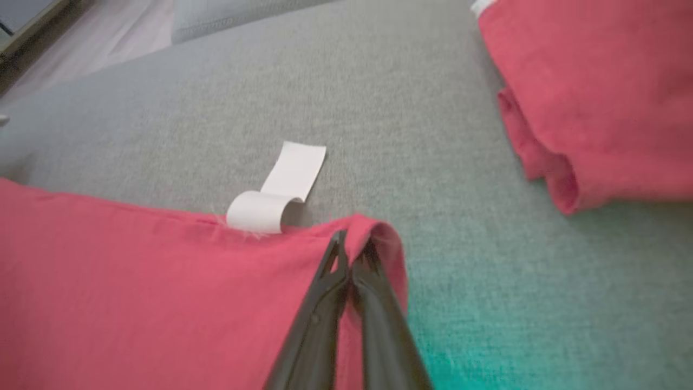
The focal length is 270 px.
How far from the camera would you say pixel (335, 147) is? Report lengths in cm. 13.9 centimeters.
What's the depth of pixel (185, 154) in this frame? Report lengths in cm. 15.6 centimeters.
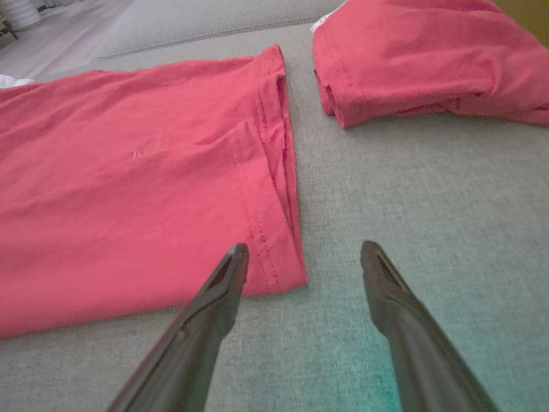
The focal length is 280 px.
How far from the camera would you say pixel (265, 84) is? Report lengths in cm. 19.2 centimeters.
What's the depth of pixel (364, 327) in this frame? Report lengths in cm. 10.8 centimeters.
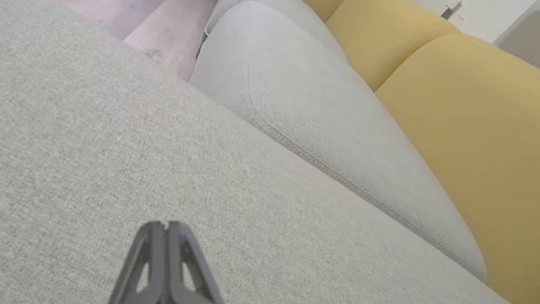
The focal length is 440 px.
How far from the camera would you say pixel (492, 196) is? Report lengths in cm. 101.1 centimeters.
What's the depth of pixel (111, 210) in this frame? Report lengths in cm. 20.8 centimeters.
